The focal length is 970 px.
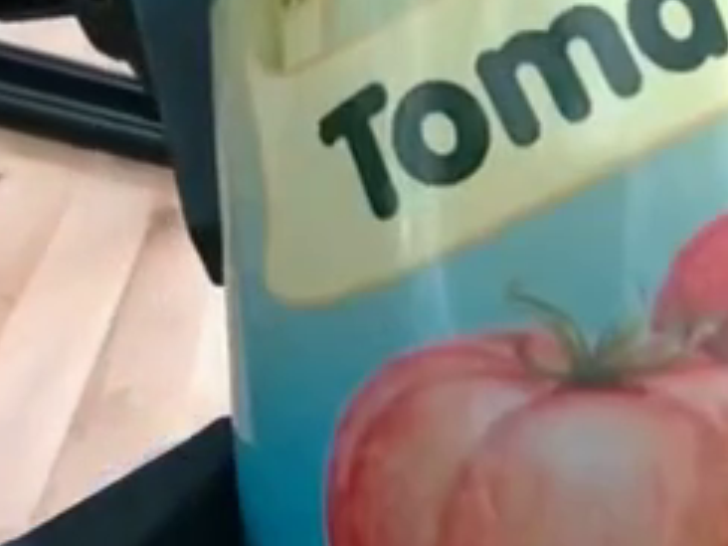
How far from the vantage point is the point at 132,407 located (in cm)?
47.1

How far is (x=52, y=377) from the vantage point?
1.557 ft

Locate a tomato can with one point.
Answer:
[553,311]

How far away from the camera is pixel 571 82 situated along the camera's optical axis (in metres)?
0.074

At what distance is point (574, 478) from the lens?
0.071 metres

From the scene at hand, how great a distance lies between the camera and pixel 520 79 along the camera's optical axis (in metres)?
0.075

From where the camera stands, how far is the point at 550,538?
7.1cm

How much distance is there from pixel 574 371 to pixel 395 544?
2.0 centimetres

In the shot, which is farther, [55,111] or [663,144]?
[55,111]

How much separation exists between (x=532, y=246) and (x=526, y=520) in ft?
0.068

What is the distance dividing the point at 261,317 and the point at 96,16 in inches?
3.60

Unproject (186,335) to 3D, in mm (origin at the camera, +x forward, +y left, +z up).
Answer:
(520, 91, -33)

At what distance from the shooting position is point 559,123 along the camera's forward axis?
0.074 m

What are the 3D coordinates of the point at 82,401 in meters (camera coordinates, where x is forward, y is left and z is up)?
(0.467, 0.129, -0.060)

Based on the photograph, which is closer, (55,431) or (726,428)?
(726,428)

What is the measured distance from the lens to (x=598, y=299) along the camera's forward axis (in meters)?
0.073

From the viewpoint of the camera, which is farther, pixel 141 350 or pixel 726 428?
pixel 141 350
